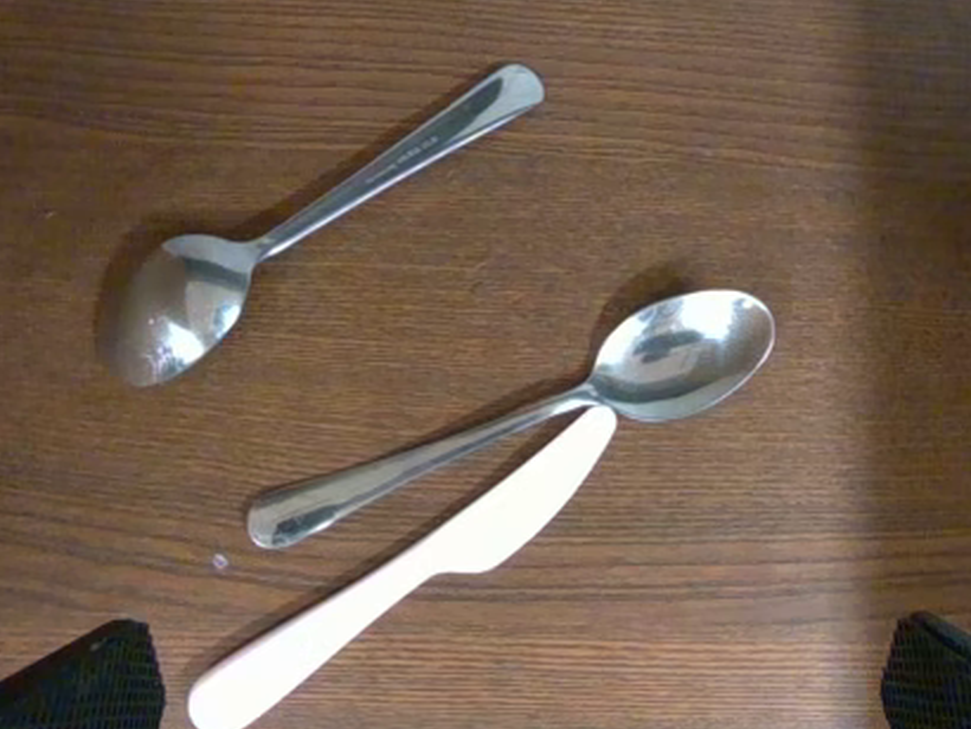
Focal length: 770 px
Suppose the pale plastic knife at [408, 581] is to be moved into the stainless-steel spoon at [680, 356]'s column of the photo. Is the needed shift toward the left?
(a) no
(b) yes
a
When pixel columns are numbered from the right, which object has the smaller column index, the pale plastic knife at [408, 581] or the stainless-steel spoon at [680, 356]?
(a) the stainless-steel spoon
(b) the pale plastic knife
a
